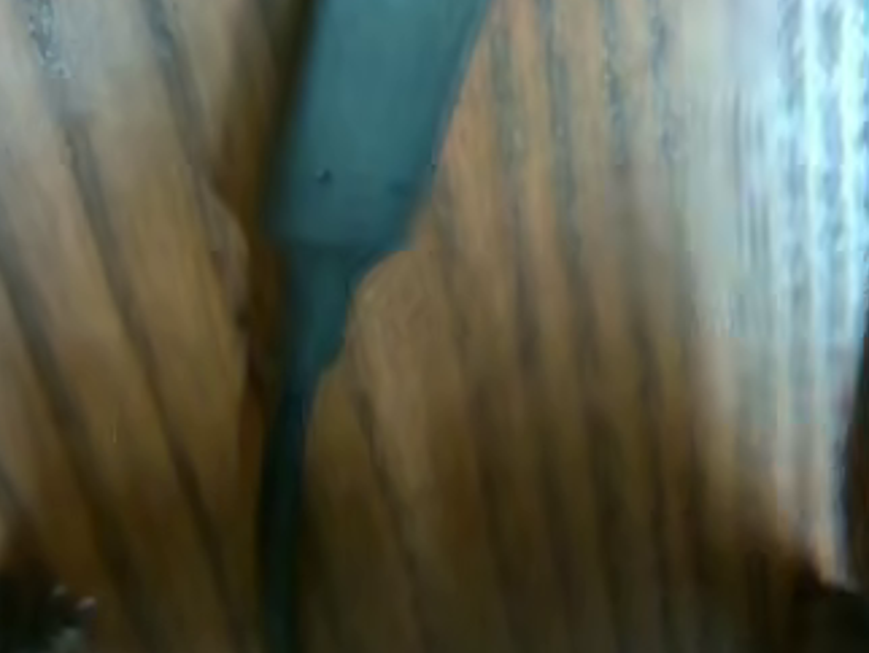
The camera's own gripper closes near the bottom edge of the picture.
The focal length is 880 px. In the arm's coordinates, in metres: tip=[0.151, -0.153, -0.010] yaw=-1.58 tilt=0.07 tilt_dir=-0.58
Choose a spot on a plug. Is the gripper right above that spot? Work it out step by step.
Plug: pixel (379, 63)
Where the gripper would land: (421, 596)
Error right in the picture ≈ -0.004 m
Error up in the picture ≈ 0.059 m
Picture right, in the arm's axes = (cos(yaw), sin(yaw)) = (cos(-1.58), sin(-1.58)) = (-0.009, -1.000)
Picture up, in the arm's axes = (-sin(yaw), cos(yaw)) = (1.000, -0.009)
Move = error right × picture right + error up × picture up = -0.004 × (-0.009, -1.000) + 0.059 × (1.000, -0.009) = (0.059, 0.003) m
New position = tip + move = (0.151, -0.153) + (0.059, 0.003) = (0.210, -0.150) m
Length of the move = √(0.059² + 0.003²) = 0.059 m
Lined up (within 0.02 m)? 0.059 ≥ 0.02, so no
